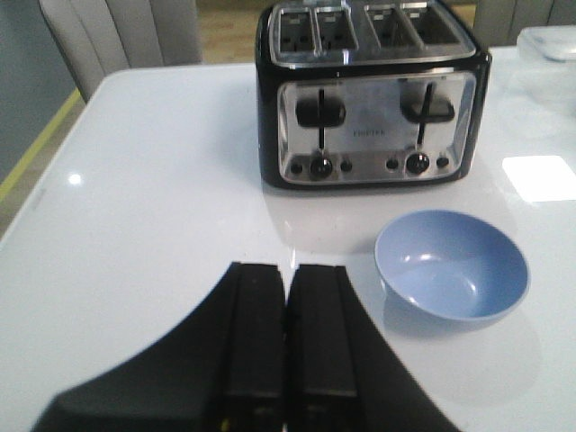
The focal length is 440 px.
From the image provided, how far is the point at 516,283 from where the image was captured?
0.391 m

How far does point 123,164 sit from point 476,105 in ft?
1.540

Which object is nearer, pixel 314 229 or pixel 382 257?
pixel 382 257

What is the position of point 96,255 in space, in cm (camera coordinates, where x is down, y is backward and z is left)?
(6.7, -50.6, 21.9)

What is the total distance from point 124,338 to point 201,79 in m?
0.541

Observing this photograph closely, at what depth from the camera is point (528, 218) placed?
51.3 centimetres

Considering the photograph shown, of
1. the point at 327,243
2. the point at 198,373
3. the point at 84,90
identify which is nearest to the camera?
the point at 198,373

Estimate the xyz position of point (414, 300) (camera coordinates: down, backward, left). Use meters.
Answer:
(0.102, -0.434, -0.123)

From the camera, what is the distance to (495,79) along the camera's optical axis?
771 mm

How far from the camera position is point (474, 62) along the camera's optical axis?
455 mm

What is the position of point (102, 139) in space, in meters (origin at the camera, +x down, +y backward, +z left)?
(-0.087, -0.688, 0.289)

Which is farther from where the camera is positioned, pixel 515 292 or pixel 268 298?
pixel 515 292

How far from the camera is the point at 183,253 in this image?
50.0 centimetres

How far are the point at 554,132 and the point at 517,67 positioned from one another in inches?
8.30

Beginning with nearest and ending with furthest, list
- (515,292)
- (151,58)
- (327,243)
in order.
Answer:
(515,292)
(327,243)
(151,58)

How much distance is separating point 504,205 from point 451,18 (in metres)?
0.234

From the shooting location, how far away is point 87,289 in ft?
1.541

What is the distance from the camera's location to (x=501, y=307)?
383mm

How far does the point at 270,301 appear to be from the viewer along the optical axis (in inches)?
3.82

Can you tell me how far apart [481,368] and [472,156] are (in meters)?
0.252

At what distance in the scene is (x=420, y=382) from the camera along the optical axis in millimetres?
376

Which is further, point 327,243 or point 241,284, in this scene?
point 327,243

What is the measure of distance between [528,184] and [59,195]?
23.80 inches
